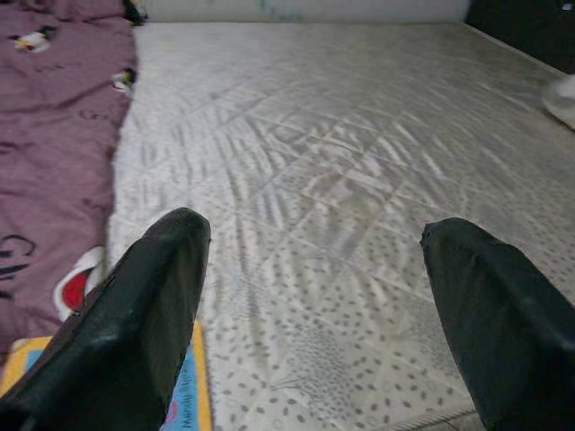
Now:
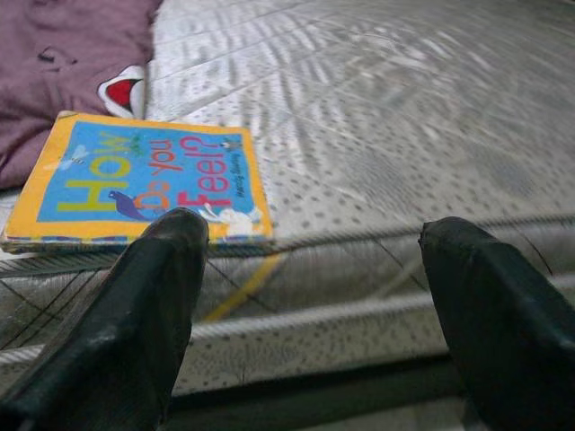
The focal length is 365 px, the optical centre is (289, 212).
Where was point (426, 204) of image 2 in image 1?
[366, 401]
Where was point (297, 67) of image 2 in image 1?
[254, 206]
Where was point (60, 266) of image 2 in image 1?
out of view
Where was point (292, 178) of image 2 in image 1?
[240, 381]
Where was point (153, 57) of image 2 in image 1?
[113, 210]
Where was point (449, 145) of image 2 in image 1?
[395, 307]
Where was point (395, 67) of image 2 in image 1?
[350, 193]
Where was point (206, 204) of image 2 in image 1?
out of view
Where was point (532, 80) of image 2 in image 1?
[482, 189]
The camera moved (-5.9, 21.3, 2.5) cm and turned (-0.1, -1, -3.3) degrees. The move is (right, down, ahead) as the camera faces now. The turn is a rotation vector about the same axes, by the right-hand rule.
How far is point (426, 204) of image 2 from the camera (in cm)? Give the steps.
In image 1: (366, 401)
Lens distortion: small
Corrected for the turn = (366, 401) rotated by (0.1, 1, 3.3) degrees = (362, 405)
Disparity in y = 405 - 204 = 201 px
Pixels from centre = 405 - 212 = 193 px
Depth = (focal length · move down - pixels from centre · move ahead) / disparity = (365 · 21.3 - 193 · 2.5) / 201 = (7774.5 - 482.5) / 201 = 7292 / 201 = 36.3 cm
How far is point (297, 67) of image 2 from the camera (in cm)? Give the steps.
In image 1: (254, 206)
Lens distortion: small
Corrected for the turn = (254, 206) rotated by (0.1, 1, 3.3) degrees = (261, 204)
Disparity in y = 204 - 67 = 137 px
Pixels from centre = 204 - 212 = -8 px
Depth = (focal length · move down - pixels from centre · move ahead) / disparity = (365 · 21.3 - (-8) · 2.5) / 137 = (7774.5 - (-20)) / 137 = 7794.5 / 137 = 56.9 cm
